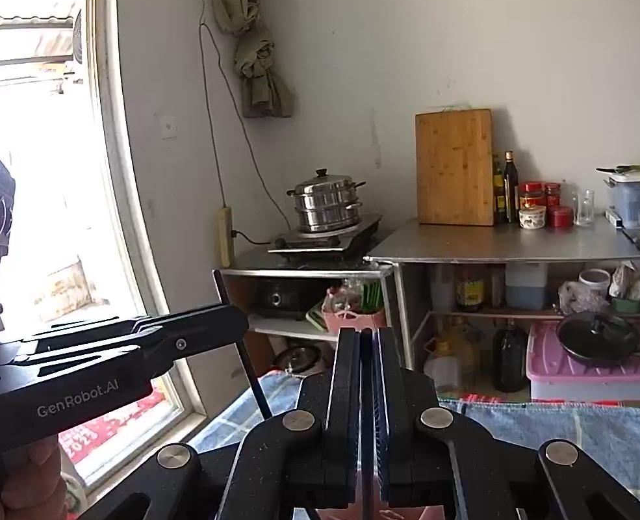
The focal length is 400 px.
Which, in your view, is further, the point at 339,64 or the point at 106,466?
the point at 339,64

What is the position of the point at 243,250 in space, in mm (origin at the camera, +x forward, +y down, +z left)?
(1678, -38, 325)

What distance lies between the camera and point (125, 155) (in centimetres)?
125.0

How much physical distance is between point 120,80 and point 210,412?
1.32 meters

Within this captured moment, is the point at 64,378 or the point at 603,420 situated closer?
the point at 64,378

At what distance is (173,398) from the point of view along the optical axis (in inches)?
61.13

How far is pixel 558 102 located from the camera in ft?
3.90

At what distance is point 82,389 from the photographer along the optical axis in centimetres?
10.9

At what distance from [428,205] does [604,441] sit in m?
1.23

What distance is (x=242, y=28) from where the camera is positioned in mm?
1551

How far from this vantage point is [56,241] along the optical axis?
3.32 m

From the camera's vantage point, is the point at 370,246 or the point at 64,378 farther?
the point at 370,246

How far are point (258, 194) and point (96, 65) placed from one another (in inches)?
35.52

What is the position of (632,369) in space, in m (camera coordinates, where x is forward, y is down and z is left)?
(0.930, 0.361, -0.957)

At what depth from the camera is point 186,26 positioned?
1338 millimetres

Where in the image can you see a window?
(7, 129)

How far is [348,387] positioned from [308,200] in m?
1.38

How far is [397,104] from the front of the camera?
1509 mm
